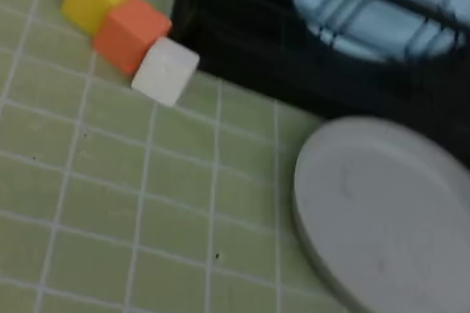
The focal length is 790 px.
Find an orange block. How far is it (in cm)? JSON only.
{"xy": [134, 24], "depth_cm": 54.1}
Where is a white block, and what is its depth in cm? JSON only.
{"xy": [167, 67], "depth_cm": 53.6}
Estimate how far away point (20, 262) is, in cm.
43.2
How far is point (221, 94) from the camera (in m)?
0.59
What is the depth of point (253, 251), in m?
0.51
